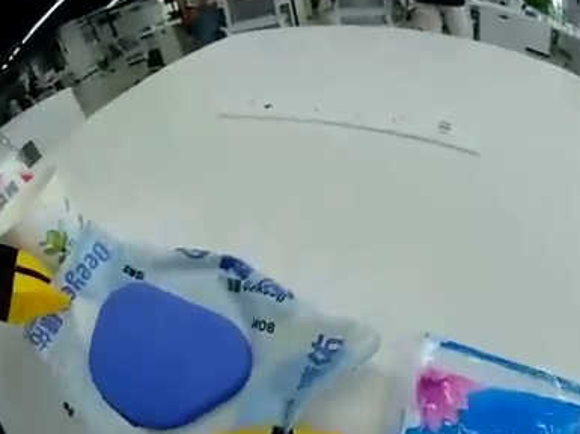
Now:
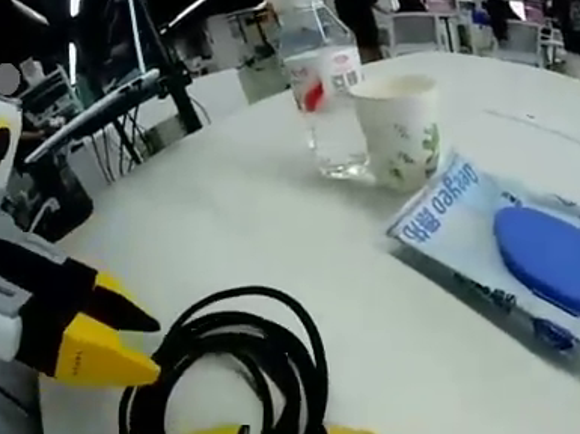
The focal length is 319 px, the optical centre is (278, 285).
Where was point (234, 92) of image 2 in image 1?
[69, 114]
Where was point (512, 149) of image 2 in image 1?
[201, 174]
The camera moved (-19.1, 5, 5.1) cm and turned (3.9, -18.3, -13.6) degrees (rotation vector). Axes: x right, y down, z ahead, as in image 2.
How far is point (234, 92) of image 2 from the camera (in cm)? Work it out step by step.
Same point in image 1: (69, 114)
Lens distortion: too large to triangulate
Depth by eye ≈ 177.0 cm
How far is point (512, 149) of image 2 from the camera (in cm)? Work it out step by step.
Same point in image 1: (201, 174)
Lens distortion: too large to triangulate
Depth by eye ≈ 23.2 cm
